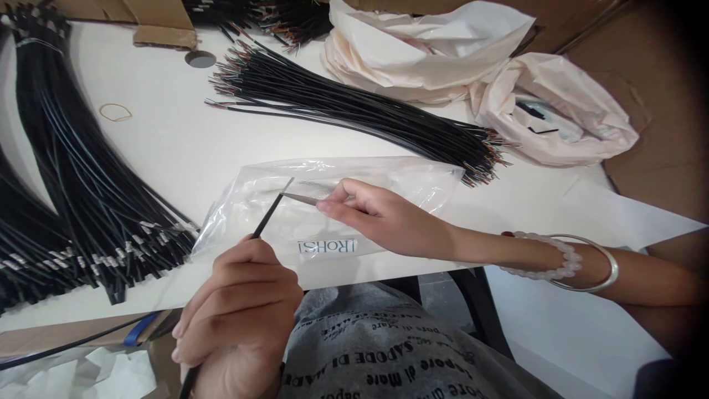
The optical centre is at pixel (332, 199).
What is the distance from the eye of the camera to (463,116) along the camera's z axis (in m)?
0.363

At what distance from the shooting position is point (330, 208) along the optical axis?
0.477 feet

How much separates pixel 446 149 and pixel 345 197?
0.881ft

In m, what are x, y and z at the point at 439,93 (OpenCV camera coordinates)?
(0.202, -0.266, 0.332)

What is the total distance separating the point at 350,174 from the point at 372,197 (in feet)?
0.220

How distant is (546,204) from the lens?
33.5 cm

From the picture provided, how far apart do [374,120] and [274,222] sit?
0.906 feet

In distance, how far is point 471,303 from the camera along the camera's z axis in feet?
1.294

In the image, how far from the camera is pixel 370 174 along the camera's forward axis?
0.626 feet

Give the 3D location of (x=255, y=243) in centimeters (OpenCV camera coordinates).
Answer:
(-5.0, 3.7, 11.3)

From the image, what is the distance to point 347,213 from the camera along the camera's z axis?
0.457 feet

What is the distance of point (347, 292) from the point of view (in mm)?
349

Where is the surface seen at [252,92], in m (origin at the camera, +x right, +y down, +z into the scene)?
(-0.132, -0.235, 0.290)

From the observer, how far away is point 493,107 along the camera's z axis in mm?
312

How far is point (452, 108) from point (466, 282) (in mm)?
498

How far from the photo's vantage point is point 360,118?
30.1 centimetres
